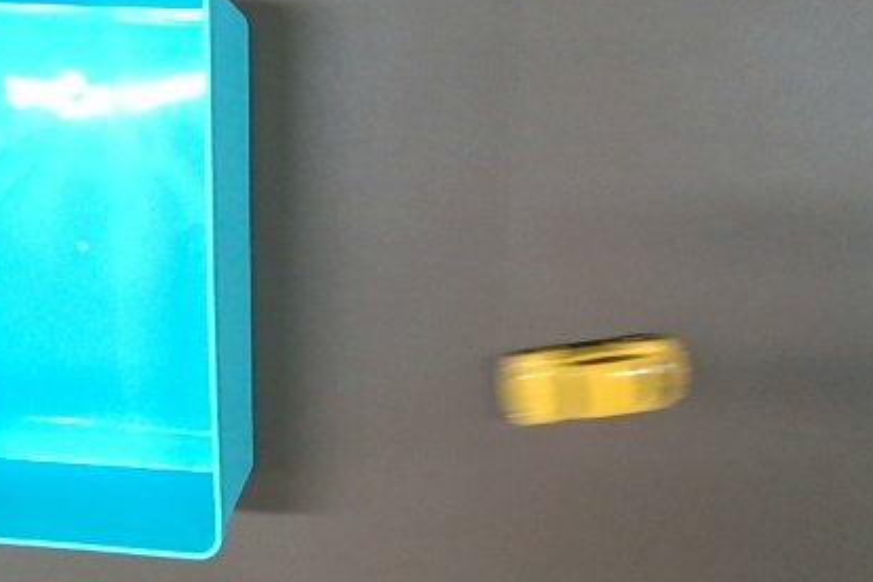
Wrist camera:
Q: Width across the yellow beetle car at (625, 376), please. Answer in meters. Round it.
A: Best guess: 0.05m.
